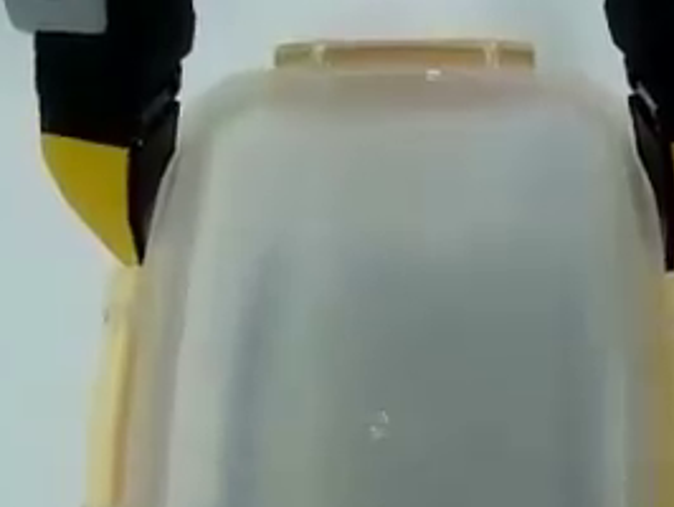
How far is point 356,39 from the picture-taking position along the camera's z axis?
22.9 cm

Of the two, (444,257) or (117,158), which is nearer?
(117,158)

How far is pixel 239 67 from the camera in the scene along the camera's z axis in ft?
0.77

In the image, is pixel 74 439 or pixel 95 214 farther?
pixel 74 439

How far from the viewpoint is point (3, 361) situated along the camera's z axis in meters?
0.19

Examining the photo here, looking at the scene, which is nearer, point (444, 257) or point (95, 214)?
point (95, 214)

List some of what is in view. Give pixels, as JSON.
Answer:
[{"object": "yellow latch", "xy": [401, 57]}]

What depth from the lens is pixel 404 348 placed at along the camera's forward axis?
0.459 feet

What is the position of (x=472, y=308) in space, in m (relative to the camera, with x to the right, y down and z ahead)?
(0.036, 0.014, 0.142)

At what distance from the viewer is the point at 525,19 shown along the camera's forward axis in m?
0.22

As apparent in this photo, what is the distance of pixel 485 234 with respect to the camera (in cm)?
14.9

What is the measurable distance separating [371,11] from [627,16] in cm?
18.3

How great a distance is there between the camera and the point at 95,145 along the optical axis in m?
0.10

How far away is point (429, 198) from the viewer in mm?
154

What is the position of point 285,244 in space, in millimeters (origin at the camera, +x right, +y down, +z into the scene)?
(-15, -3, 153)

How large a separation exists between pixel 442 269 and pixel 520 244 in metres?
0.02

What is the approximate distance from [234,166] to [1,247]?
0.462 ft

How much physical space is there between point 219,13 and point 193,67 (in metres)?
0.04
